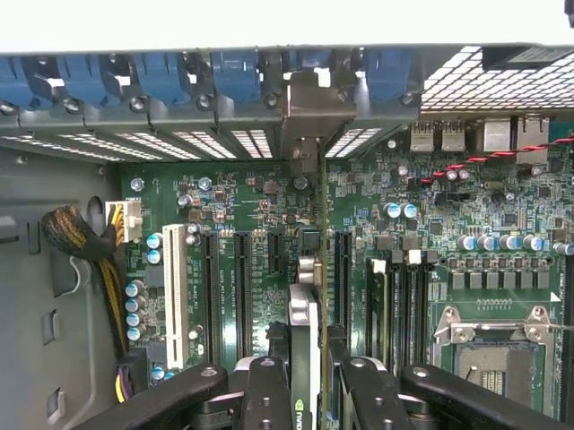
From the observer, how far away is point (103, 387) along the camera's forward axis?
0.206m

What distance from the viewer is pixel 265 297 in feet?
0.722

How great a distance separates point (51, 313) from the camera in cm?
16.4

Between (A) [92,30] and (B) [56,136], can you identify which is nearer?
(A) [92,30]

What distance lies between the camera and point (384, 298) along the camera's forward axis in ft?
0.625

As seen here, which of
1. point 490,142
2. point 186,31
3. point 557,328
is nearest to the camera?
point 186,31

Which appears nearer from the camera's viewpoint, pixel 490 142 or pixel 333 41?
pixel 333 41

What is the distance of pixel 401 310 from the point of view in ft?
0.719

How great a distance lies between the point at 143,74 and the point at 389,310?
0.189 meters

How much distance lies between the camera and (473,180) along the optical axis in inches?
8.50

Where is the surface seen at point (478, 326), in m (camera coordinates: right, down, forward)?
(0.118, 0.066, 0.215)

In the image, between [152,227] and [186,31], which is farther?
[152,227]

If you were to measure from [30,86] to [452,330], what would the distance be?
235mm

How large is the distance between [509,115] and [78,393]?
0.269 m

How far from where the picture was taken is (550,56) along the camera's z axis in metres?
0.081

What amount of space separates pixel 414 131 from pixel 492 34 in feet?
0.459

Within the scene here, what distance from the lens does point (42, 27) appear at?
0.064m

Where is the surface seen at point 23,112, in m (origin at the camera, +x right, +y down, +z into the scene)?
(-0.080, -0.033, 0.107)

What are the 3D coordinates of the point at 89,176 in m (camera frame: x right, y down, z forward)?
(-0.109, -0.024, 0.194)

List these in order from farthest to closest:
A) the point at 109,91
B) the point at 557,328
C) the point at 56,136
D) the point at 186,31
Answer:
the point at 557,328 > the point at 56,136 > the point at 109,91 > the point at 186,31

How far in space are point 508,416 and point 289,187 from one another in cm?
16.0

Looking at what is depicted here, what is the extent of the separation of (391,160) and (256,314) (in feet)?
0.416

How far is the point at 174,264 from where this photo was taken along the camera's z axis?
20.8 centimetres
